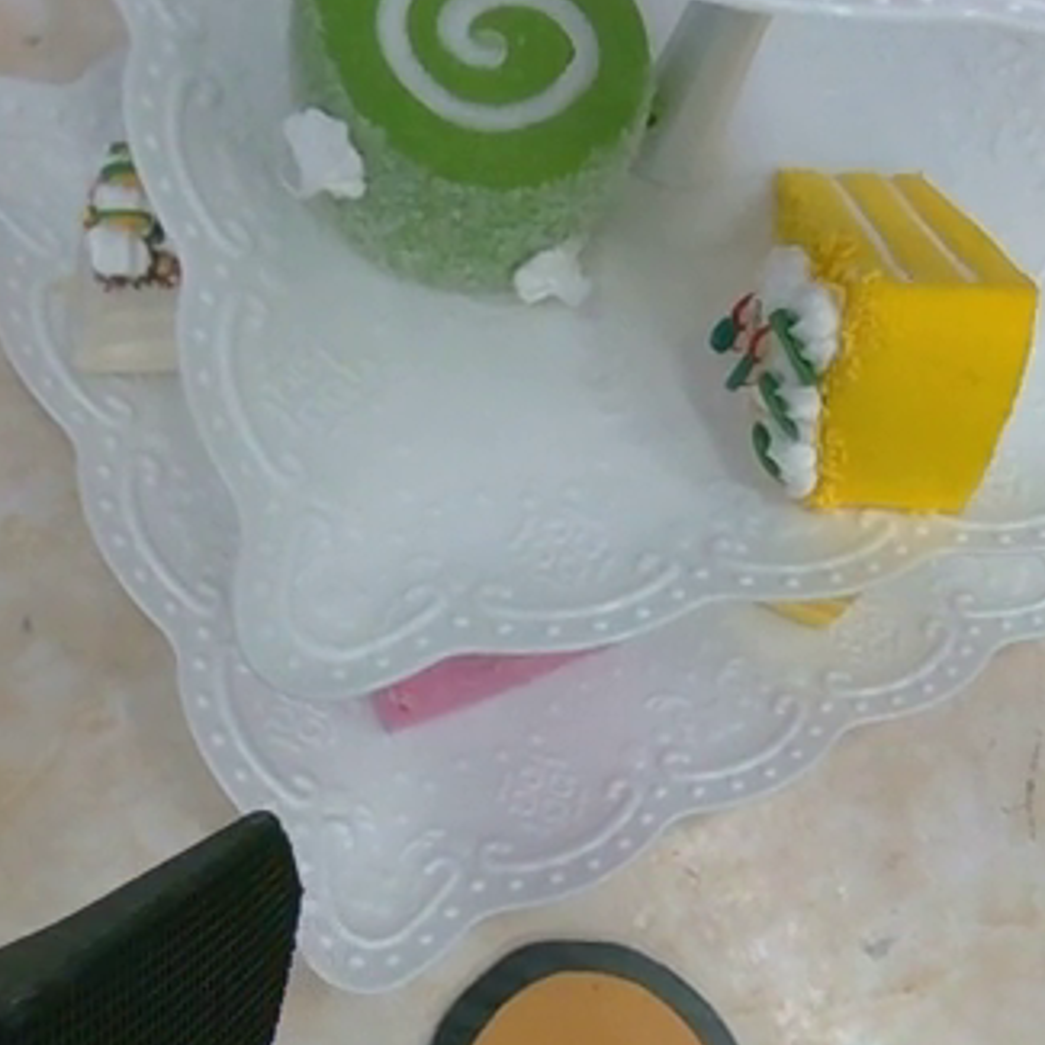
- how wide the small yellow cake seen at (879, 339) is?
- 4.6 cm
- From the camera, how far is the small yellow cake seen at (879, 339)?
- 21.7 cm
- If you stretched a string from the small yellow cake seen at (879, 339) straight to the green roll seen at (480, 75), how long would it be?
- 7.6 cm
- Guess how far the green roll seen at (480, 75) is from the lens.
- 22.0 cm
